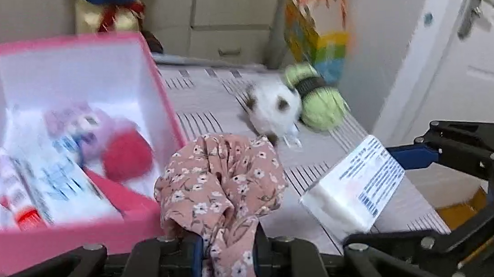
If the camera pans steadily, which direction, left or right, makes the pink box @ (x=109, y=71) drop out of view soonest? Answer: right
Is the right half of the image free of the part of the pink box @ (x=109, y=71)? Answer: yes
